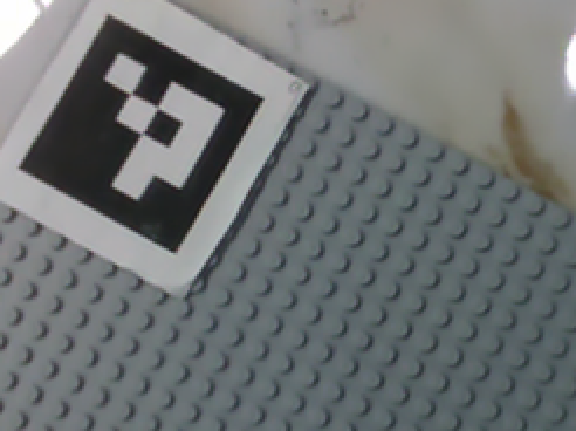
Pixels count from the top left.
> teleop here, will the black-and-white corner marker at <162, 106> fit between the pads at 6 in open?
Yes.
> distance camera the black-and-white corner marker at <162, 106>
Approximately 295 mm.
